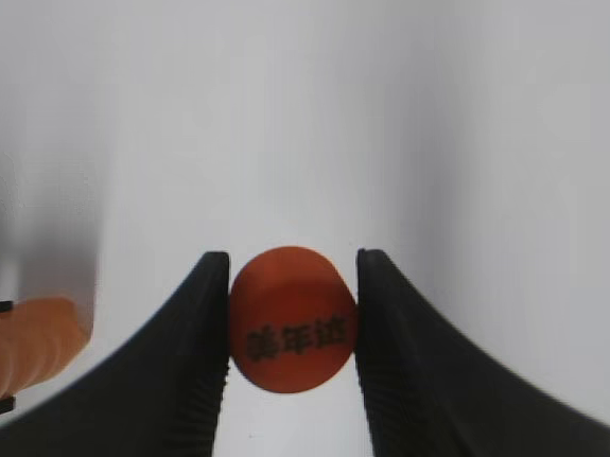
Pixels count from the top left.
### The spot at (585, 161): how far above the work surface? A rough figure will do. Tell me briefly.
The spot at (585, 161) is 0.00m above the work surface.

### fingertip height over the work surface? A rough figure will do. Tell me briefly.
To bring its tips level with the work surface, the hand must descend 0.28m.

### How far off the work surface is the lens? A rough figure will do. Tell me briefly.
The camera is 0.40m above the work surface.

